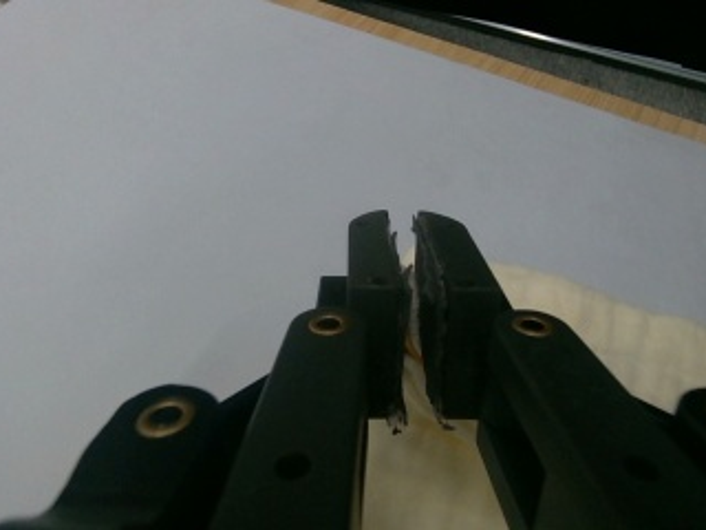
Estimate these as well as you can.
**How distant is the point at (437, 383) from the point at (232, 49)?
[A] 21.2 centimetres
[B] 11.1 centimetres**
A

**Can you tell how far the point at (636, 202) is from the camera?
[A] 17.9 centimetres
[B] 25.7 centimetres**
A

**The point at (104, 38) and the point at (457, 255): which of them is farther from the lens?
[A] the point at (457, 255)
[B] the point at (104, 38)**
B

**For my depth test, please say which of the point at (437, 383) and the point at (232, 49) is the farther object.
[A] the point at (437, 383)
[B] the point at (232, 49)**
B

